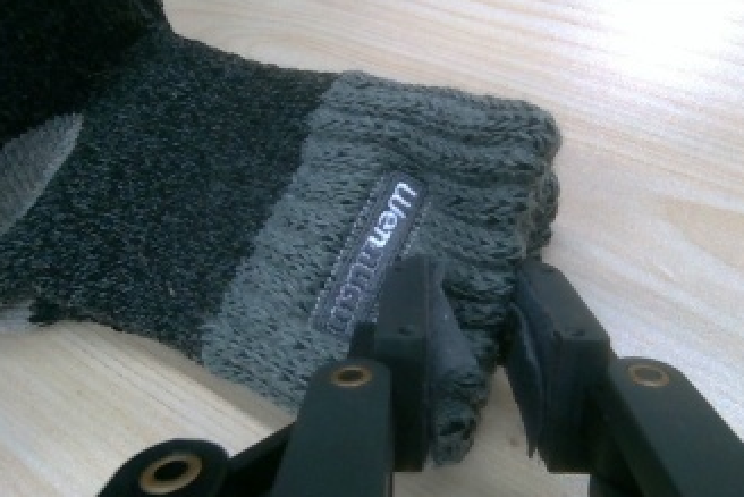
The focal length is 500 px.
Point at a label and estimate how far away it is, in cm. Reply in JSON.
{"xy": [368, 257], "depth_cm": 9.8}
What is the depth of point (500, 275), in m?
0.092
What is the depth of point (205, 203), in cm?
12.4
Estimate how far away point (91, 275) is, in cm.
12.3
